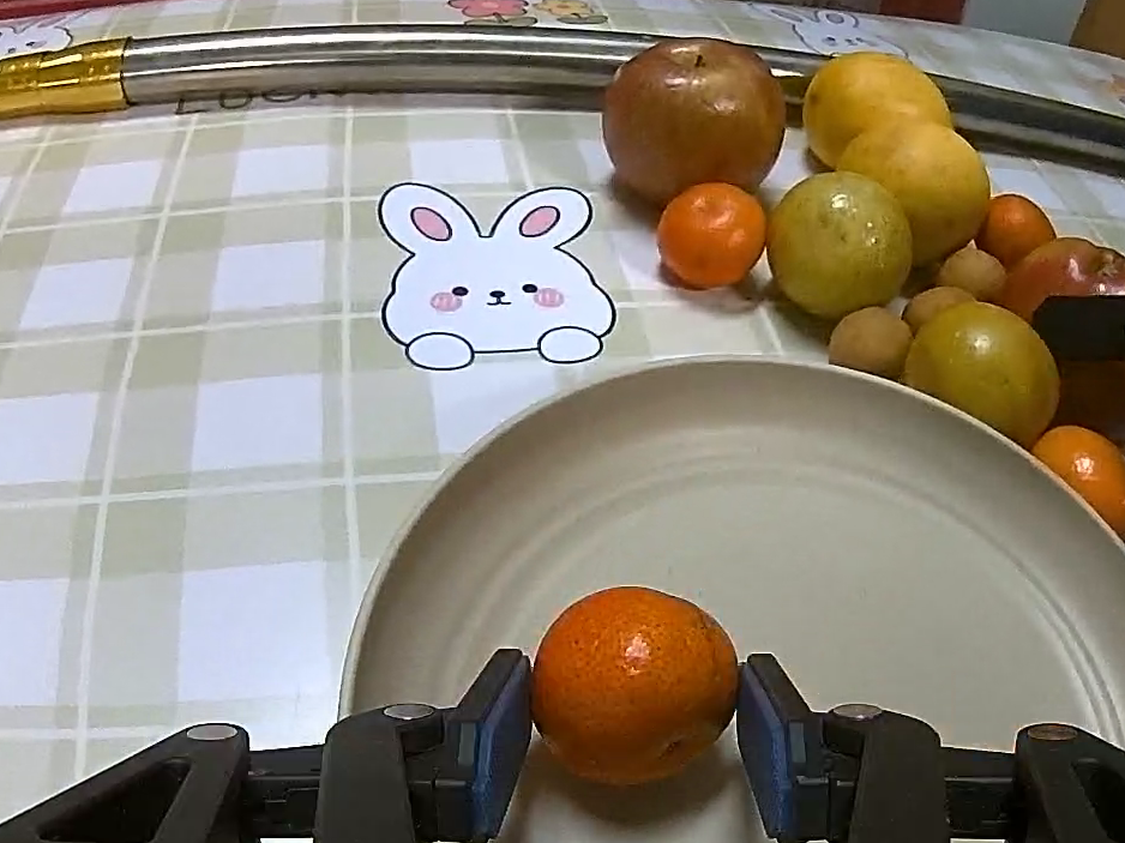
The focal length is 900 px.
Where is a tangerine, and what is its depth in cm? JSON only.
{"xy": [636, 674], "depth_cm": 14.1}
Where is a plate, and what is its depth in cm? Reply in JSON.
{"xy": [870, 539], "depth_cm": 22.4}
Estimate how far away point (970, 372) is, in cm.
23.6
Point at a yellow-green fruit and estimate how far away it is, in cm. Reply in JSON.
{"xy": [836, 230], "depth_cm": 26.2}
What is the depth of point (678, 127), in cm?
28.0
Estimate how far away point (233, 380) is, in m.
0.23
